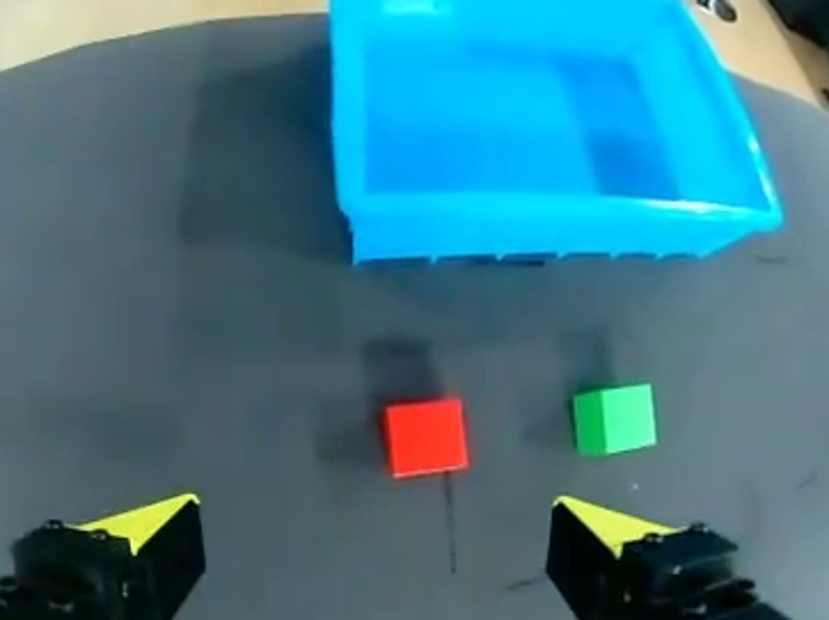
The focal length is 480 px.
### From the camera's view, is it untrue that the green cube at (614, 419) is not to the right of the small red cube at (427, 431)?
Yes

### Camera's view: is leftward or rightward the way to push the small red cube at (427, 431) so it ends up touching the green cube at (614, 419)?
Rightward

